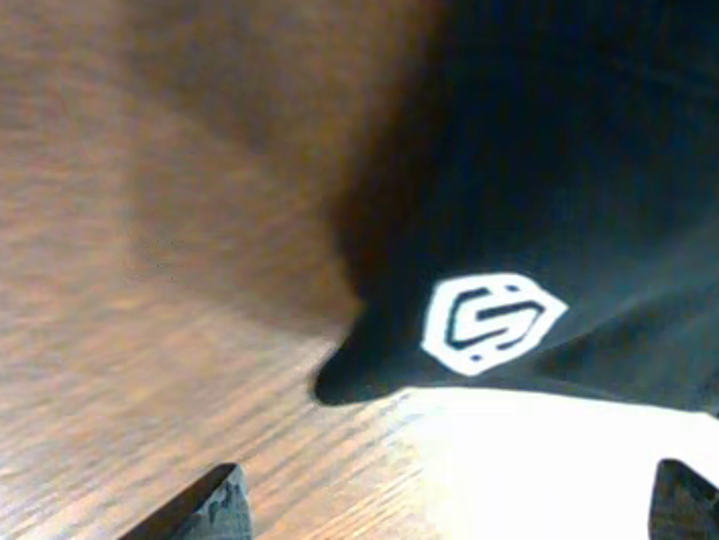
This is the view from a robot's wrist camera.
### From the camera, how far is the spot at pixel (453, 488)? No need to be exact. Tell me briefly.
The distance between the lens and the spot at pixel (453, 488) is 18 centimetres.

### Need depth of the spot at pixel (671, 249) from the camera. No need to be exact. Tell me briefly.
Relative to the camera, the spot at pixel (671, 249) sits at a depth of 11 centimetres.

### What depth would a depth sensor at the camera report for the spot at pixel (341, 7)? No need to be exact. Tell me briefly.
In this image, the depth of the spot at pixel (341, 7) is roughly 12 centimetres.

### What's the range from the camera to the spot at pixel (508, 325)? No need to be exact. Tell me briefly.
The camera sees the spot at pixel (508, 325) at a depth of 11 centimetres.

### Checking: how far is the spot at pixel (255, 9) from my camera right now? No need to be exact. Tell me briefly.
The range from the camera to the spot at pixel (255, 9) is 12 centimetres.

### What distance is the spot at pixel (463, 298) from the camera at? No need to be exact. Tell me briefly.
The range from the camera to the spot at pixel (463, 298) is 11 centimetres.

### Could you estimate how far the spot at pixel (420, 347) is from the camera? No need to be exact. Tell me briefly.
From where the picture was taken, the spot at pixel (420, 347) is about 11 centimetres away.

